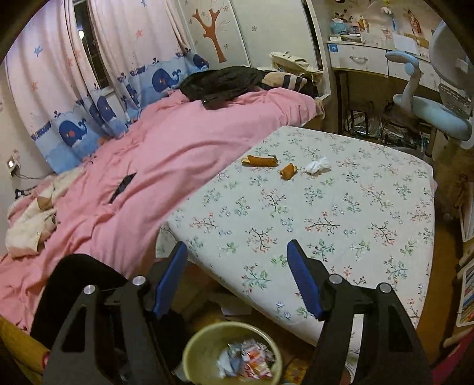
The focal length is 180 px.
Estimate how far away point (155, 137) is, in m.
0.726
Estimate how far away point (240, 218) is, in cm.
33.6
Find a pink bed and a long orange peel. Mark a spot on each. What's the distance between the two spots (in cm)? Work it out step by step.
Pink bed: at (163, 166), depth ~ 46.0 cm
Long orange peel: at (260, 160), depth ~ 44.2 cm
Difference in the image plane ~ 25.6 cm
Depth difference = 46.0 - 44.2 = 1.8 cm
Total distance = sqrt(difference in the image plane**2 + depth difference**2) = sqrt(25.6**2 + 1.8**2) = 25.7 cm
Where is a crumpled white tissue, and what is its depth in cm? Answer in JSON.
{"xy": [317, 166], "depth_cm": 36.7}
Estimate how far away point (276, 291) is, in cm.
21.8
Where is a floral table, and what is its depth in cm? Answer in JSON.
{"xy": [341, 213], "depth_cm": 28.3}
